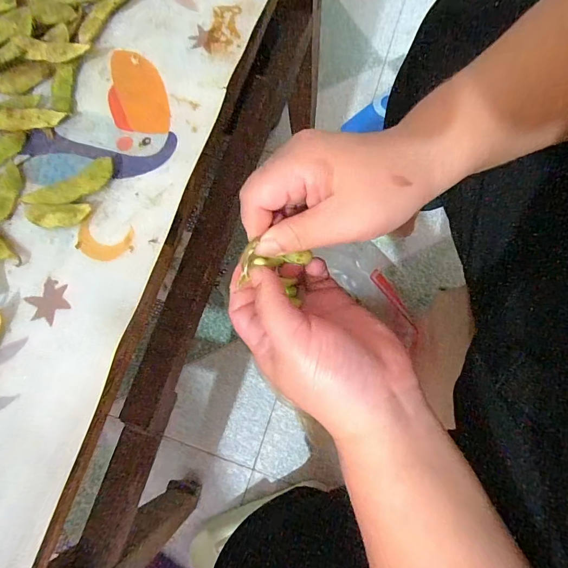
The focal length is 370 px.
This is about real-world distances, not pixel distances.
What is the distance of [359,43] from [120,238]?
2.929ft

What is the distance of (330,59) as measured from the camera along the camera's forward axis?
2.780 feet

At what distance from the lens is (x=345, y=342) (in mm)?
185

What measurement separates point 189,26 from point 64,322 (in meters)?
0.191

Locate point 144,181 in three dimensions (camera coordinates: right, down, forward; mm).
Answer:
(-75, -55, 201)

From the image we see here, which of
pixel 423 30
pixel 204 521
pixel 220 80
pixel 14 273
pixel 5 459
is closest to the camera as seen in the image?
pixel 5 459

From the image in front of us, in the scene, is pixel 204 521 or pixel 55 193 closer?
pixel 55 193

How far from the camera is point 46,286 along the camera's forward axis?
19.0cm

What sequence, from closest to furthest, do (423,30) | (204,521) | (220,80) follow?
(220,80) → (423,30) → (204,521)

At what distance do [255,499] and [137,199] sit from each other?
599 millimetres

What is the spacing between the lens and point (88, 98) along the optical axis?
21.9 cm

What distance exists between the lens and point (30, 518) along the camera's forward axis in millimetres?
161

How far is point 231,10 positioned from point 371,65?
0.743 metres

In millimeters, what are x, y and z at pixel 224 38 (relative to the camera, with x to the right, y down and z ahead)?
(-36, -149, 226)

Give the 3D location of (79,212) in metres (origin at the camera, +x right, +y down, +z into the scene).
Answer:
(-0.107, -0.038, 0.195)

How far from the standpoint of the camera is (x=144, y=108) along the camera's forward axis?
216mm

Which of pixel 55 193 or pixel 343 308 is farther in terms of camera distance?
pixel 343 308

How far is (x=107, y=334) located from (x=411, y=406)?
15.6cm

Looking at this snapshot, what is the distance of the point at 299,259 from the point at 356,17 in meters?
0.912

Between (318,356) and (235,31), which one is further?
(235,31)

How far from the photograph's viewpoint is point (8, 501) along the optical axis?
0.536ft

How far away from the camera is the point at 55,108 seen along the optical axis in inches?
8.39

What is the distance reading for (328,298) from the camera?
0.775 ft
